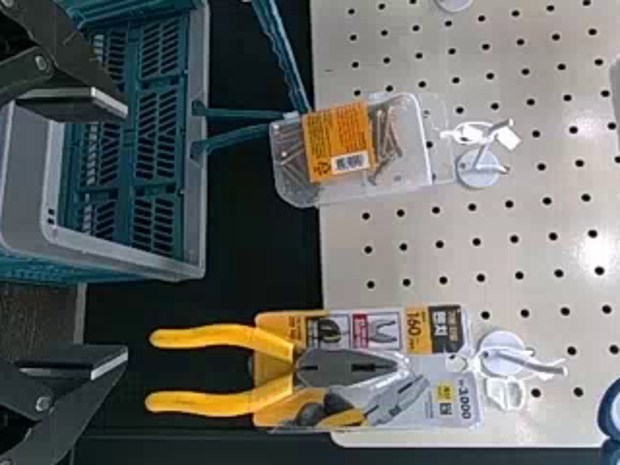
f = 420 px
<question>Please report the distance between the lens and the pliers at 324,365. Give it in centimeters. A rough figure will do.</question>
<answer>It's about 29 centimeters away.</answer>
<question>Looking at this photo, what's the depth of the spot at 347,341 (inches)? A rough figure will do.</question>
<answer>About 12 inches from the camera.</answer>
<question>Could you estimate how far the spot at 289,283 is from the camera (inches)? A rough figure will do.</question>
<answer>The spot at 289,283 sits about 18 inches away.</answer>
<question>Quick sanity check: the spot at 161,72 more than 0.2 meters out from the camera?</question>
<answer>yes</answer>
